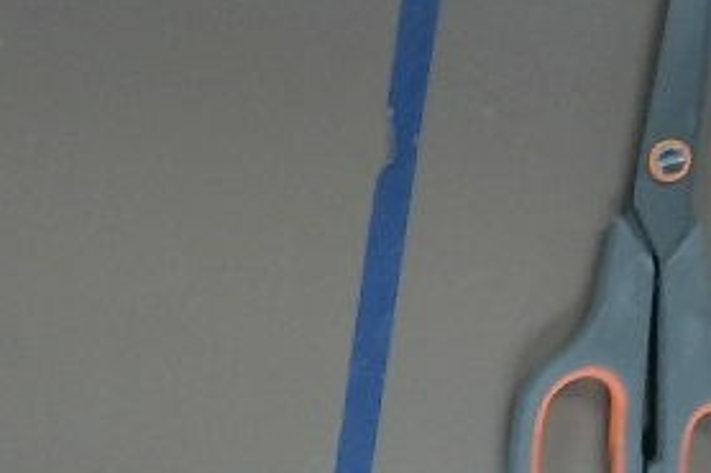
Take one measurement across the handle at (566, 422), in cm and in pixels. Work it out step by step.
Physical size: about 3.2 cm
Edges: (515, 422), (640, 423)
Apparent size = sqrt((640 - 515)^2 + (423 - 422)^2) = 125 px
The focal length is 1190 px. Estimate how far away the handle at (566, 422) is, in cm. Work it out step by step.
Depth = focal length * physical size / apparent size = 1190 * 3.2 / 125 = 30.5 cm
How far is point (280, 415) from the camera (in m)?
0.314
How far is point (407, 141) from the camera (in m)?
0.306
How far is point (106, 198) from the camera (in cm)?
30.7
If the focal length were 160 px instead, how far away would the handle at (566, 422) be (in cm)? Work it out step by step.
Depth = focal length * physical size / apparent size = 160 * 3.2 / 125 = 4.1 cm
